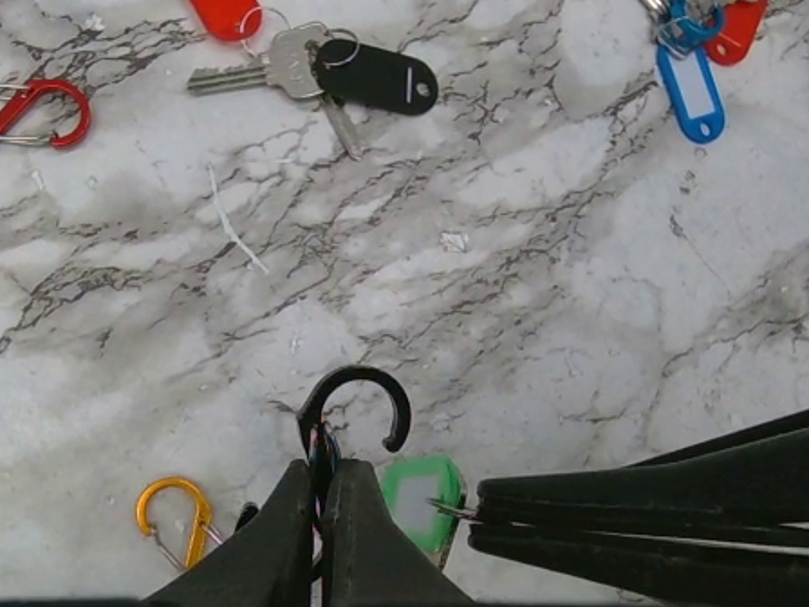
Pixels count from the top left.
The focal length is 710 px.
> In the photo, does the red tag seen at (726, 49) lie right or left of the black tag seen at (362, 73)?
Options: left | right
right
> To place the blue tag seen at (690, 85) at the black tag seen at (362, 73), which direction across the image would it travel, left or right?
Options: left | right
left
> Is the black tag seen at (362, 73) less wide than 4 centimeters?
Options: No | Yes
Yes
